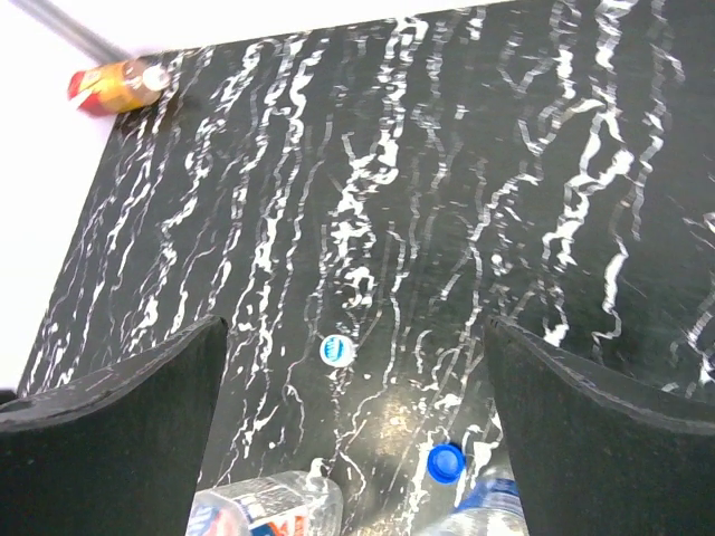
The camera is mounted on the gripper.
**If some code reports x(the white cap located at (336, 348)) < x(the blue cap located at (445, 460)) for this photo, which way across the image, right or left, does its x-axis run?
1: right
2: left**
1

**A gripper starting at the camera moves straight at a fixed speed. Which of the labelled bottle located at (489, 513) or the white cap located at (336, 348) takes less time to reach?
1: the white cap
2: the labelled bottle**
2

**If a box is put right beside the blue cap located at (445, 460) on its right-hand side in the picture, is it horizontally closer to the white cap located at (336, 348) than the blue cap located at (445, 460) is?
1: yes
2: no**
2

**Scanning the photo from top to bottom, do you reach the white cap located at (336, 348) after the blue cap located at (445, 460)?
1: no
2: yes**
1

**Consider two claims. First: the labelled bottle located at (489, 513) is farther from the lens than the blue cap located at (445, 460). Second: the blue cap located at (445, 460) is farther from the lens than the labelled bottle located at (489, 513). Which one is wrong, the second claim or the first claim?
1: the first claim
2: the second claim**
1

